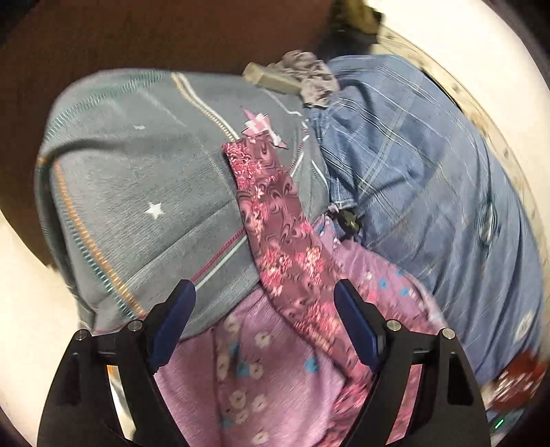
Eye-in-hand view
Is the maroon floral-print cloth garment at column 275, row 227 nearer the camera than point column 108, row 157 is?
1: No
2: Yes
1

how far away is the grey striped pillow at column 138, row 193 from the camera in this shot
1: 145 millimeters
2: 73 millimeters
1

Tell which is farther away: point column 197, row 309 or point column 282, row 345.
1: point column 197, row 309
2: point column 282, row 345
2

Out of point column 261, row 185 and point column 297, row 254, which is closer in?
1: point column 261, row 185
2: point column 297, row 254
1

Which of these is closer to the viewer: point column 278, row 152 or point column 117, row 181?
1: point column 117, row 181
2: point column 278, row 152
1

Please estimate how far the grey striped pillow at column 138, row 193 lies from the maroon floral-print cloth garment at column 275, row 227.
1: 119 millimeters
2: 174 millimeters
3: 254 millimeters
2

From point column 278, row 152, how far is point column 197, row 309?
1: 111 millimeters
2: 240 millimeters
2

